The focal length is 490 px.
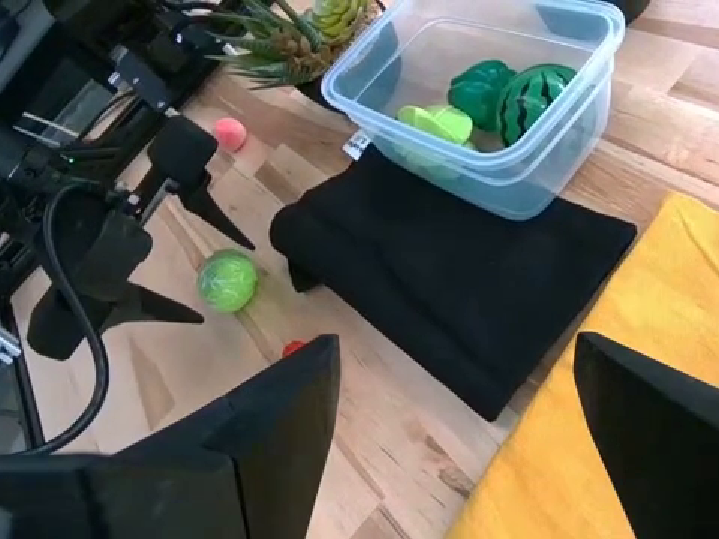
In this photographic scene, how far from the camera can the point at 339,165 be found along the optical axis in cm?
44.1

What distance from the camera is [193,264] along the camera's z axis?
0.489 m

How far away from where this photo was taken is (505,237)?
30.9cm

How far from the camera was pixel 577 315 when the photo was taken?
0.264 m

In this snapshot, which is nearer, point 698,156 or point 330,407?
point 330,407

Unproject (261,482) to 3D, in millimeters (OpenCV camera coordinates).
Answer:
(-13, 29, 68)

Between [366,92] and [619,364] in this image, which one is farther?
[366,92]

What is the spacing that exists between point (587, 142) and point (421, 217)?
122 mm

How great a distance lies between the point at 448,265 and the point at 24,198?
0.787ft

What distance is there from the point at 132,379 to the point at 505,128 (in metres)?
0.388

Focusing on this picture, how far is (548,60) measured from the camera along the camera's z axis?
30.4 centimetres

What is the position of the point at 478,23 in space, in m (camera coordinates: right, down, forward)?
(0.084, -0.173, 0.331)

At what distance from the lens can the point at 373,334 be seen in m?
0.344

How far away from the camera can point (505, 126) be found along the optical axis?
0.292m

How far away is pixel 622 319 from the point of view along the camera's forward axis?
0.812ft

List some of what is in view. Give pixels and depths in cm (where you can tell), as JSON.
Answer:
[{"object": "dark-striped green melon", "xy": [541, 92]}, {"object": "black cloth", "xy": [451, 285], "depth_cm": 31.1}, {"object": "clear bluish tupperware", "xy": [483, 104]}]

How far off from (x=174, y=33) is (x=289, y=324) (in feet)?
1.465

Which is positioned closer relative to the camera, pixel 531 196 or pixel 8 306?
pixel 531 196
